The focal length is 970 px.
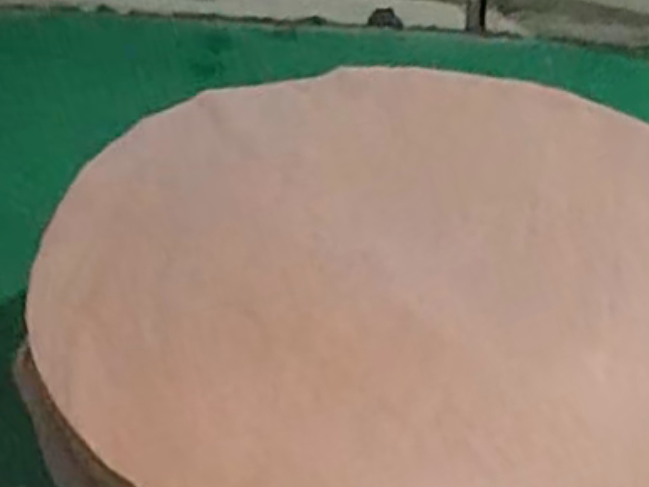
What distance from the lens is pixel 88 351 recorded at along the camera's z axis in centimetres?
66.7

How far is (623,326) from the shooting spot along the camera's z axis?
2.143ft

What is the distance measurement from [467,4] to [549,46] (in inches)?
5.68

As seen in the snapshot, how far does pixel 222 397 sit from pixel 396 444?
118 mm

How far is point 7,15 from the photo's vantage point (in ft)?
5.03

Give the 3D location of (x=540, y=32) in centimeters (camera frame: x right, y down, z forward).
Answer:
(34.0, -32.6, 153.0)

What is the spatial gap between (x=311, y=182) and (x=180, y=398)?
23.6cm

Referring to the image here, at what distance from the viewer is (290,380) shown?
631 mm

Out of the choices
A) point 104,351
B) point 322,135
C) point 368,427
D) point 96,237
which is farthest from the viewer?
point 322,135

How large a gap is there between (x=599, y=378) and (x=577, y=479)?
82 mm

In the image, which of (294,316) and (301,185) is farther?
(301,185)

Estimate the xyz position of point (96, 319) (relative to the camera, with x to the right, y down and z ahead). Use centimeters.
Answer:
(-15.8, 5.5, 68.7)

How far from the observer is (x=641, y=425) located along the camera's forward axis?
58.6 centimetres

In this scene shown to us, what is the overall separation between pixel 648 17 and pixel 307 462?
1.15 meters

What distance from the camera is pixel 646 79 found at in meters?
1.50

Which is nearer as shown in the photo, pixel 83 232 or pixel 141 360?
pixel 141 360

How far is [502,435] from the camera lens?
0.59 meters

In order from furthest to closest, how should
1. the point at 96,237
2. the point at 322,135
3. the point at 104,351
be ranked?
the point at 322,135
the point at 96,237
the point at 104,351

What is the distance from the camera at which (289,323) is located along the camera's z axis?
2.193ft

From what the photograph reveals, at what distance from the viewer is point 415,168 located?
2.629ft

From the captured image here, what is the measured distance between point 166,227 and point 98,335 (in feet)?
0.37

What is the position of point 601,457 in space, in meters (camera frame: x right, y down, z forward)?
(0.170, 0.131, 0.570)

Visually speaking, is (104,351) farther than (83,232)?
No
